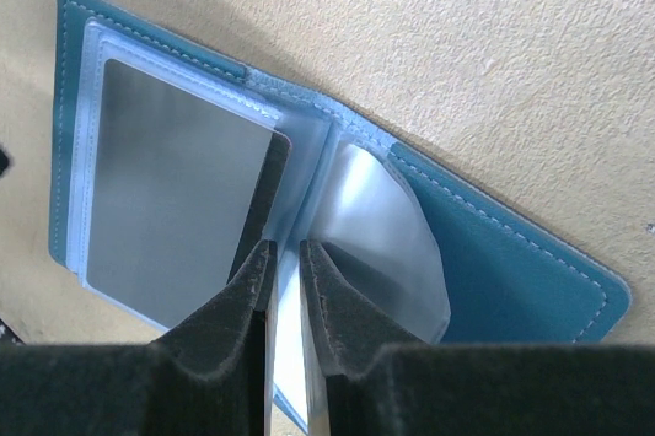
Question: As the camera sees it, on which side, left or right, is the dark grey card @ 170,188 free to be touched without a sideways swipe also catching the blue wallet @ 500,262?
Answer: left

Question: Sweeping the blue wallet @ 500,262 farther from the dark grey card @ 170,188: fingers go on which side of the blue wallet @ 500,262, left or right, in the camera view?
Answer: left

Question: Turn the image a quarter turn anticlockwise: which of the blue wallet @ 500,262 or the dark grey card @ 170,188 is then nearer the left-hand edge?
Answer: the dark grey card

